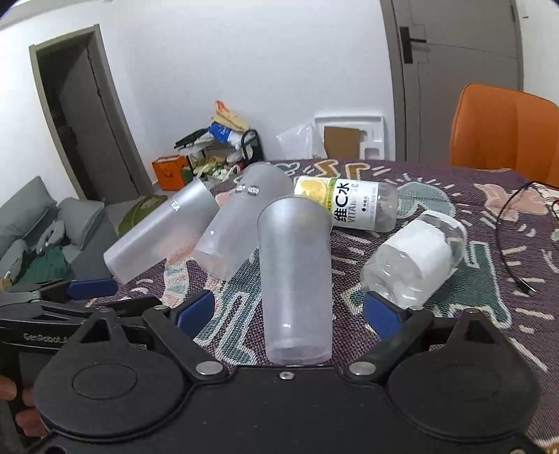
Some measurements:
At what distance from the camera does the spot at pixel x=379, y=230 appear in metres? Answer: 0.29 metres.
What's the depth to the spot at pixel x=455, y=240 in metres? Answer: 0.20 metres.
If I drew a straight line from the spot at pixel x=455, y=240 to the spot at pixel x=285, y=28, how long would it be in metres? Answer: 1.67 metres.
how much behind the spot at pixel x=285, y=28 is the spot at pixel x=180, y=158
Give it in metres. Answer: 0.88 metres.
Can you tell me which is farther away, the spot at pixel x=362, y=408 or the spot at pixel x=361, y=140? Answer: The spot at pixel x=361, y=140.
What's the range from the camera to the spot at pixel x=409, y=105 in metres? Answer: 1.29 metres.
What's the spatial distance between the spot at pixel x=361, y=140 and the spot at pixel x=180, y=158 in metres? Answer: 1.55 metres.
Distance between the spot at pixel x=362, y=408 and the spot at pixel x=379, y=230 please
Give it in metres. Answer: 0.27 metres.
